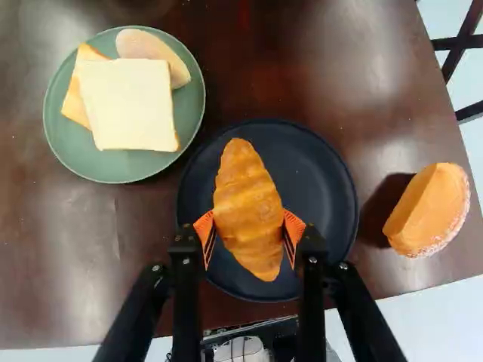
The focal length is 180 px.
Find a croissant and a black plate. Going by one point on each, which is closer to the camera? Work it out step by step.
Croissant: pixel (247, 210), depth ≈ 15.3 cm
Black plate: pixel (311, 176), depth ≈ 27.0 cm
Comparison: 15.3 < 27.0
Closer to the camera: croissant
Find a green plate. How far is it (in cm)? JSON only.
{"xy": [71, 142], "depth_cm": 27.6}
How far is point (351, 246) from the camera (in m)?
0.246
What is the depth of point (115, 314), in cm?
25.7
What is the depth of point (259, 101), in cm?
28.8
